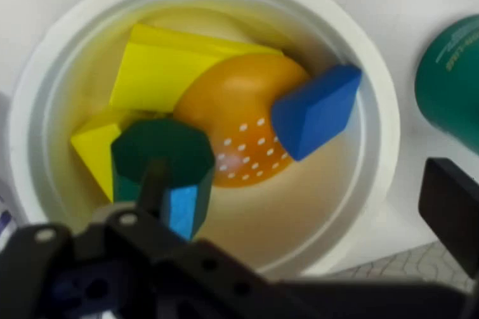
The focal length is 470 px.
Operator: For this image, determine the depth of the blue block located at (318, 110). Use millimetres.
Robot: About 180 mm.
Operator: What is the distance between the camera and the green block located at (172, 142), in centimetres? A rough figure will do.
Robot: About 18 cm.
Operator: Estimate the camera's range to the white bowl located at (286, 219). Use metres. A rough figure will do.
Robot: It's 0.22 m away.
